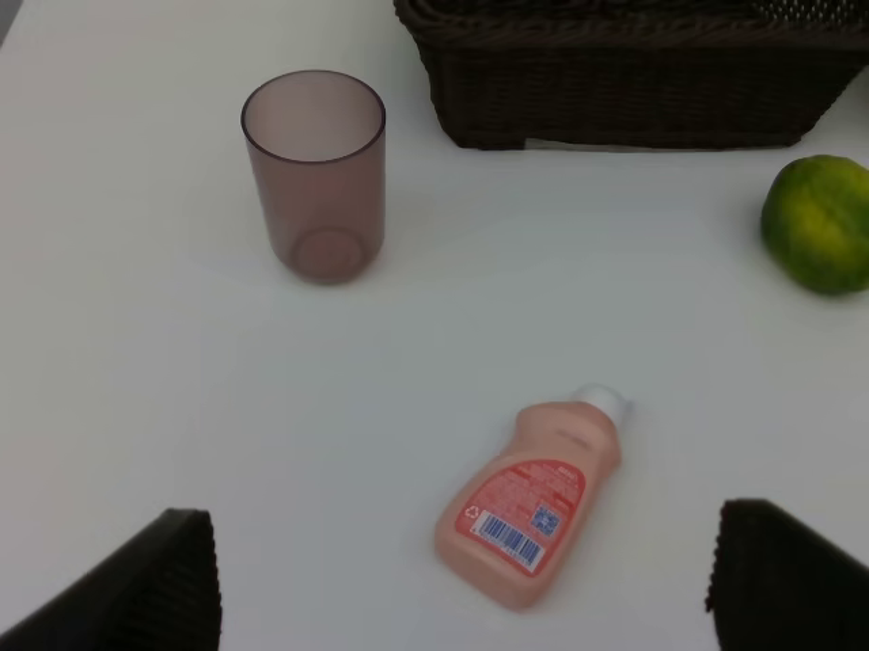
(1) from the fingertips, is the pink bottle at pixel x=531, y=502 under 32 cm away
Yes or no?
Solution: yes
